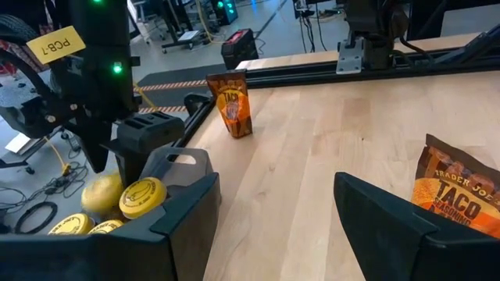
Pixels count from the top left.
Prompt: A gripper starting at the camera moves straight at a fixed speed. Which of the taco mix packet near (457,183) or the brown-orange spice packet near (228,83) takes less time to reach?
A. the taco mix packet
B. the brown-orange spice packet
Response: A

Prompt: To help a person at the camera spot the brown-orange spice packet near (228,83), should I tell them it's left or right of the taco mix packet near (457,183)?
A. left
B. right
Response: A

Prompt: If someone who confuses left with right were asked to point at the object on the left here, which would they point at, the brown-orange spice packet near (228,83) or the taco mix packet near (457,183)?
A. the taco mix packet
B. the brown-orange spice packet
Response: A

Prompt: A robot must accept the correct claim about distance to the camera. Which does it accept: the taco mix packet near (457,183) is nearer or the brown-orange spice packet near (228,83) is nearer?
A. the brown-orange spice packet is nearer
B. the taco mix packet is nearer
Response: B

